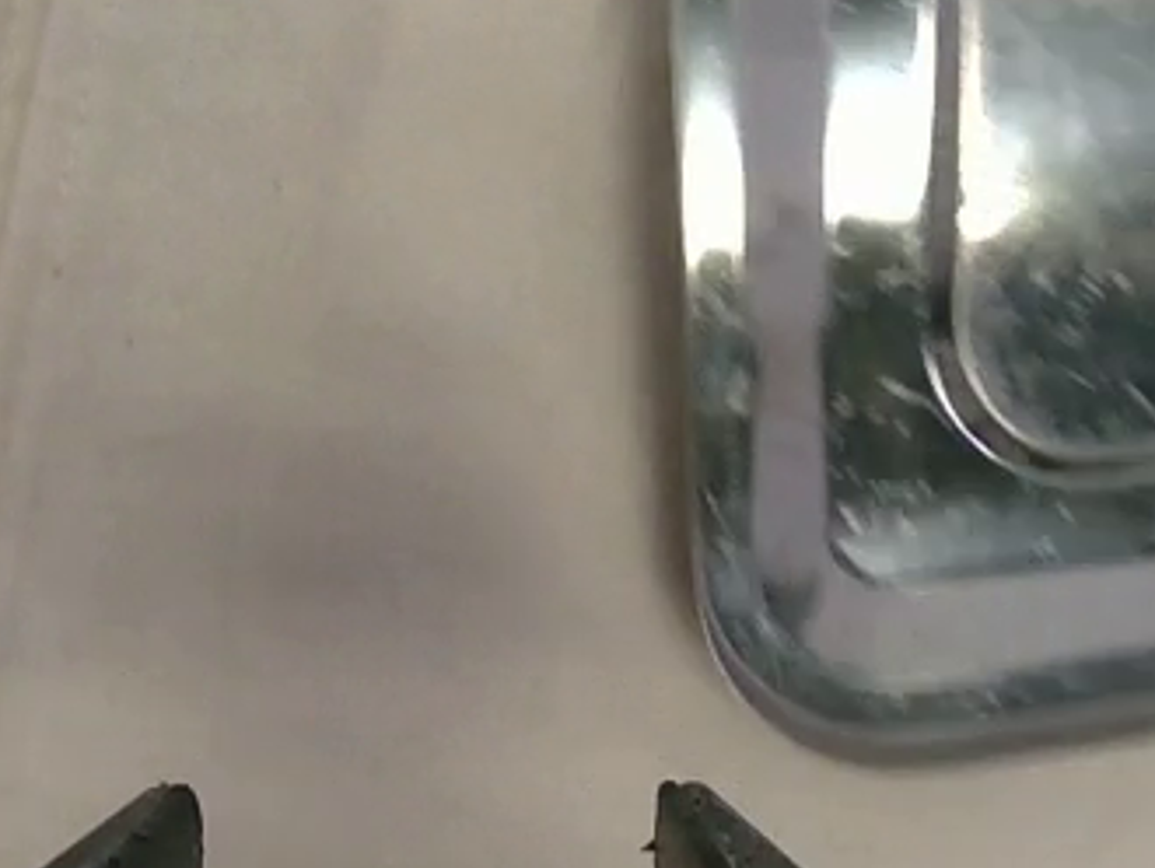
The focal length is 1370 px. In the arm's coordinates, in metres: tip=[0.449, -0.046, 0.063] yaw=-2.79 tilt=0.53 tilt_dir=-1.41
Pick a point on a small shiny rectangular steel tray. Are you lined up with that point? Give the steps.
Small shiny rectangular steel tray: pixel (1139, 71)
Spot straight below the gripper: (409, 663)
Offset right in the image ≈ 0.092 m
Offset up in the image ≈ 0.077 m
Image right, in the arm's axes = (cos(yaw), sin(yaw)) = (cos(-2.79), sin(-2.79)) = (-0.939, -0.344)
Image up, in the arm's axes = (-sin(yaw), cos(yaw)) = (0.344, -0.939)
Move = offset right × image right + offset up × image up = 0.092 × (-0.939, -0.344) + 0.077 × (0.344, -0.939) = (-0.060, -0.104) m
New position = tip + move = (0.449, -0.046) + (-0.060, -0.104) = (0.389, -0.150) m
Distance to move = √((-0.060)² + (-0.104)²) = 0.120 m
Lined up (within 0.02 m)? 0.120 ≥ 0.02, so no
